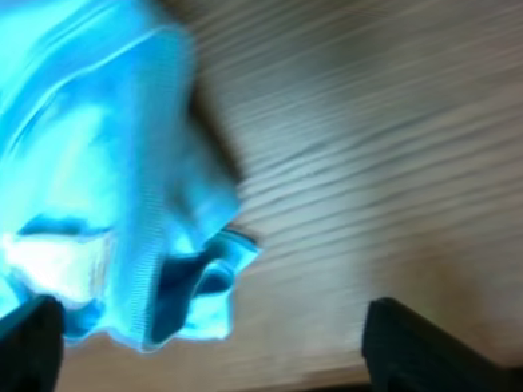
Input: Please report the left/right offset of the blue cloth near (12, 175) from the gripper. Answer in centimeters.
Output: left 8cm
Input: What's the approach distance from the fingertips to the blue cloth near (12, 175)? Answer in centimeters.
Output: 8cm
